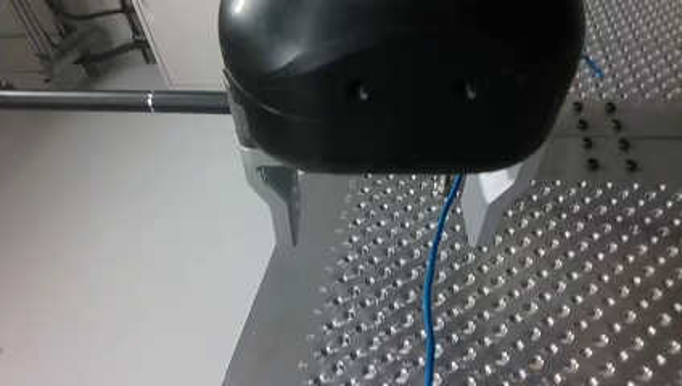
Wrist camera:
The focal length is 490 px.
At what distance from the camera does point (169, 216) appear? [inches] 60.1 in
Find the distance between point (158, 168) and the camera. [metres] 1.712 m
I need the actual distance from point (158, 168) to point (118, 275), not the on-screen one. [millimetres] 467 mm
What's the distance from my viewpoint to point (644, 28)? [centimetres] 59.5 cm
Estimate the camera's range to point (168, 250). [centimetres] 143.1 cm
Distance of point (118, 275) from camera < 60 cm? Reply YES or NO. NO
